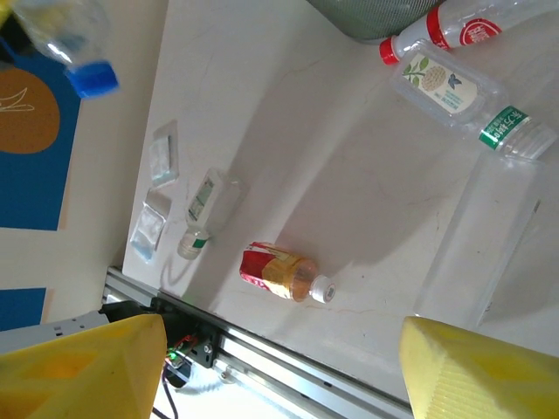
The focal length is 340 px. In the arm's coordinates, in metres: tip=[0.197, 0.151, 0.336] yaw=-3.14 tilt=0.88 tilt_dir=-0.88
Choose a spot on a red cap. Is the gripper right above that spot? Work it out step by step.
Red cap: at (389, 57)
Where the gripper would land: (475, 288)
Gap right in the image ≈ -0.068 m
Gap up in the image ≈ 0.272 m
Image right, in the arm's axes = (cos(yaw), sin(yaw)) = (cos(-3.14), sin(-3.14)) = (-1.000, -0.002)
Image up, in the arm's axes = (-sin(yaw), cos(yaw)) = (0.002, -1.000)
Move = gap right * image right + gap up * image up = -0.068 * (-1.000, -0.002) + 0.272 * (0.002, -1.000) = (0.069, -0.272) m
New position = tip + move = (0.197, 0.151) + (0.069, -0.272) = (0.266, -0.121) m
Distance to move = sqrt(0.069^2 + (-0.272)^2) = 0.281 m
Lined up (within 0.02 m)? 0.281 >= 0.02, so no
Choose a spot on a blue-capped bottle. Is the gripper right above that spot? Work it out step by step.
Blue-capped bottle: at (68, 30)
Where the gripper would land: (475, 288)
Gap right in the image ≈ -0.191 m
Gap up in the image ≈ 0.181 m
Image right, in the arm's axes = (cos(yaw), sin(yaw)) = (cos(-3.14), sin(-3.14)) = (-1.000, -0.002)
Image up, in the arm's axes = (-sin(yaw), cos(yaw)) = (0.002, -1.000)
Move = gap right * image right + gap up * image up = -0.191 * (-1.000, -0.002) + 0.181 * (0.002, -1.000) = (0.191, -0.181) m
New position = tip + move = (0.197, 0.151) + (0.191, -0.181) = (0.388, -0.030) m
Distance to move = sqrt(0.191^2 + (-0.181)^2) = 0.263 m
Lined up (within 0.02 m)? 0.263 >= 0.02, so no
